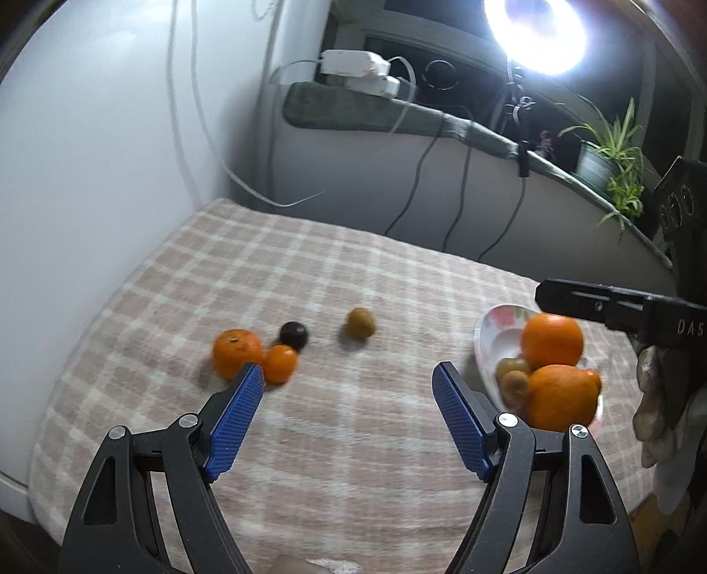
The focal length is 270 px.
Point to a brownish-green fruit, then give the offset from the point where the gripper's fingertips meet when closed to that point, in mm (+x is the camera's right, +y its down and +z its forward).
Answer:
(360, 323), offset (11, -10, 100)

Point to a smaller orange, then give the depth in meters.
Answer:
(279, 362), 0.186 meters

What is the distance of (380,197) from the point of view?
0.484m

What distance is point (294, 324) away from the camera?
21.6 centimetres

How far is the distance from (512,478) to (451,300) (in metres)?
0.274

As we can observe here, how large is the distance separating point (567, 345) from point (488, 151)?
36.2 centimetres

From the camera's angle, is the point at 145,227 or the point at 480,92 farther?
the point at 480,92

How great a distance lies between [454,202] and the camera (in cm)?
46.3

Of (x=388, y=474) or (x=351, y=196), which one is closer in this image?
(x=388, y=474)

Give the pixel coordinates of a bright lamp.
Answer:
(534, 34)

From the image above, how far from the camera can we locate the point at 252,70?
0.322 meters

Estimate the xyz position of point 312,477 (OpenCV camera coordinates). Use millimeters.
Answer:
(-23, 115, 142)

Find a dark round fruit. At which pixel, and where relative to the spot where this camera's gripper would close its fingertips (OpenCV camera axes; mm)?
(293, 335), offset (-43, -2, 79)

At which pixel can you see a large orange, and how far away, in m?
(236, 353), 0.171 m

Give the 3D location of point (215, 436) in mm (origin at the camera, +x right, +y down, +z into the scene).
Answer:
(-39, 42, 66)

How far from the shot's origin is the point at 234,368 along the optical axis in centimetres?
17.0

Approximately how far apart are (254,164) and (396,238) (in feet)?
1.061

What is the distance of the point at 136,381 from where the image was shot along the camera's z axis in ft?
0.505

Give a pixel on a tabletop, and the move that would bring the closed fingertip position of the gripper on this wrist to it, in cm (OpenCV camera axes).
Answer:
(353, 274), offset (0.6, -5.7, 17.3)

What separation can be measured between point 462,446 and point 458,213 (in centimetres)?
47.9

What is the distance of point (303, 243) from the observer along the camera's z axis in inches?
13.05

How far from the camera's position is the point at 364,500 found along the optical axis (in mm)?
135

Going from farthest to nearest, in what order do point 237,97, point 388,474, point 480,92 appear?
point 480,92
point 237,97
point 388,474
